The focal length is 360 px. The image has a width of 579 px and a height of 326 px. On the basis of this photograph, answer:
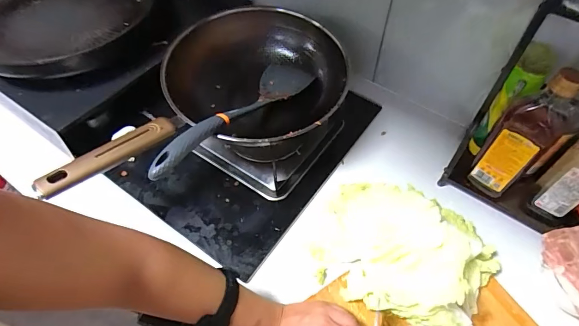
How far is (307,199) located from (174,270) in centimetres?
30.0

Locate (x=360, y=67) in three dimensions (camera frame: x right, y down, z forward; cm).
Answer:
(15.5, -20.7, 75.9)

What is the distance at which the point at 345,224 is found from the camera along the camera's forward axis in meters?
0.589

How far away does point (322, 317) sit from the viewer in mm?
448

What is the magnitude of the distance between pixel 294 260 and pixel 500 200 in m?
0.373

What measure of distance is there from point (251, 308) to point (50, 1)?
0.700 metres

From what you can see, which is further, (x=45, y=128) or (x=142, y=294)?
(x=45, y=128)

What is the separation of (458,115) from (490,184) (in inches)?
7.20

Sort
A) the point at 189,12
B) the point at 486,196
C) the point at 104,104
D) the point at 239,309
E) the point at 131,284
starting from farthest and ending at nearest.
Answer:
the point at 189,12
the point at 104,104
the point at 486,196
the point at 239,309
the point at 131,284

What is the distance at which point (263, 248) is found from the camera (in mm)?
577

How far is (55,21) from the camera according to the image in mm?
681

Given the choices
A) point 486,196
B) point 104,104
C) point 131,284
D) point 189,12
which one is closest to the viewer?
point 131,284

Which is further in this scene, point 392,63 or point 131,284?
point 392,63

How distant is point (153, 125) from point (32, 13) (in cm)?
40.9

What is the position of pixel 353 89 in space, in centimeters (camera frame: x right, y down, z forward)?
(14.1, -16.1, 77.2)

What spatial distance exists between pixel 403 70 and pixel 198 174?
460 millimetres

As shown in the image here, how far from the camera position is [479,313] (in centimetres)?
50.0

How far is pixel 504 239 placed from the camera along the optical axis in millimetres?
600

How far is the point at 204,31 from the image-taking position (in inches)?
25.74

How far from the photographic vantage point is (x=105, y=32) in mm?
658

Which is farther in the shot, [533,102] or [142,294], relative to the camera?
[533,102]

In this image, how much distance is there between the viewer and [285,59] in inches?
26.64

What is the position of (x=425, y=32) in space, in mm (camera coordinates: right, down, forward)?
(272, -261, 689)
